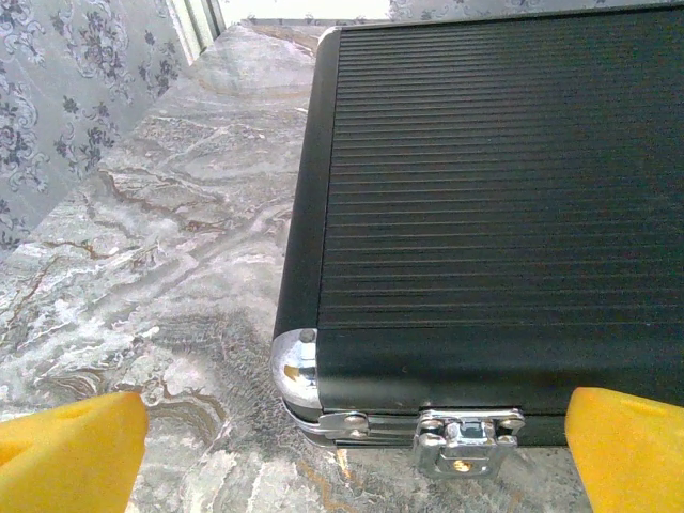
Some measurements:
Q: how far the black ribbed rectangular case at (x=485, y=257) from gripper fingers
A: Approx. 5.9 cm
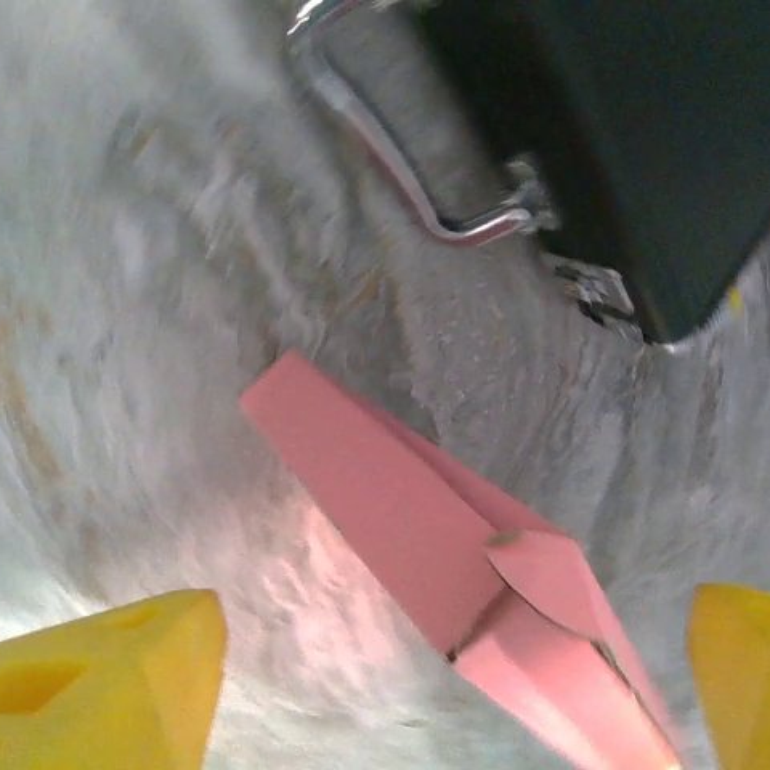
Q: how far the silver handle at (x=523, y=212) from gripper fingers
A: Approx. 17.5 cm
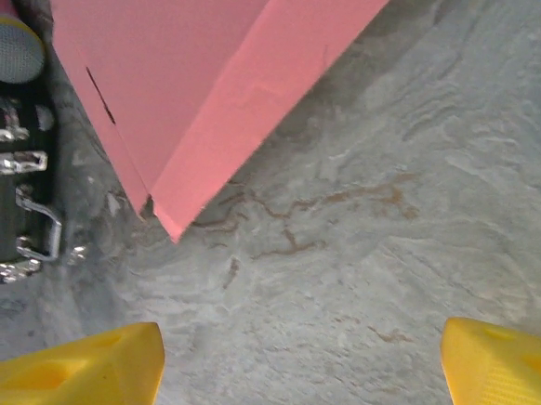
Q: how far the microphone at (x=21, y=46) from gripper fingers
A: Approx. 34.4 cm
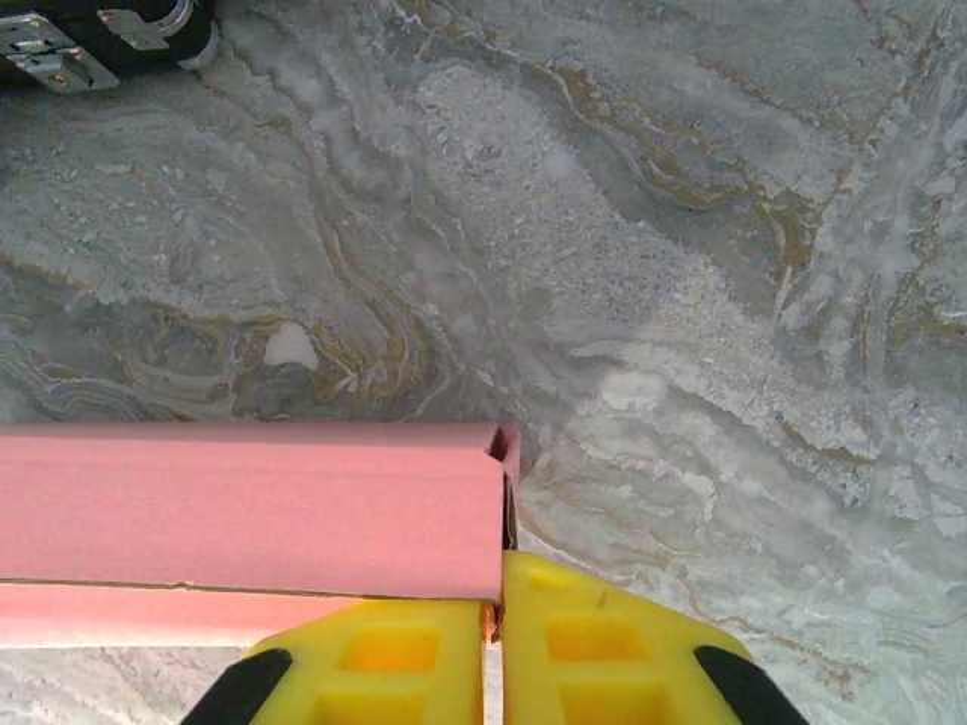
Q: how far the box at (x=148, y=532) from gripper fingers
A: Approx. 5.1 cm
